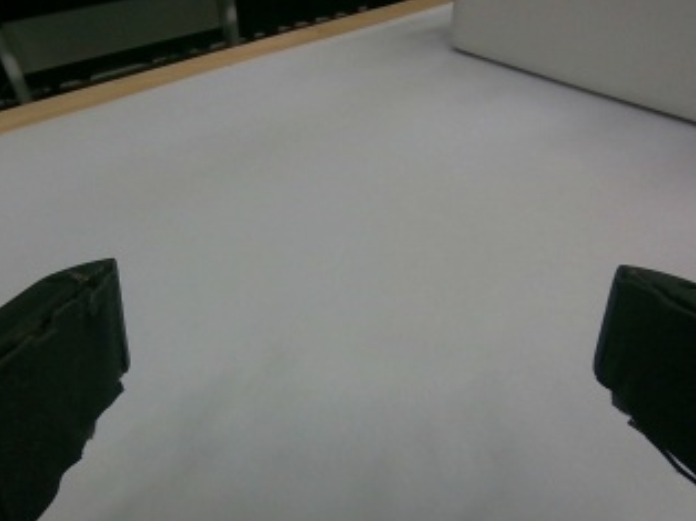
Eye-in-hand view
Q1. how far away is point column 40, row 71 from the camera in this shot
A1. ~145.5 centimeters

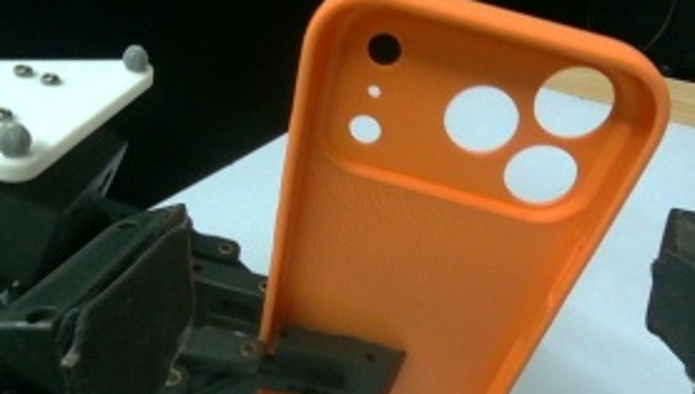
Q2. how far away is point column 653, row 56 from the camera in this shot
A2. ~143.2 centimeters

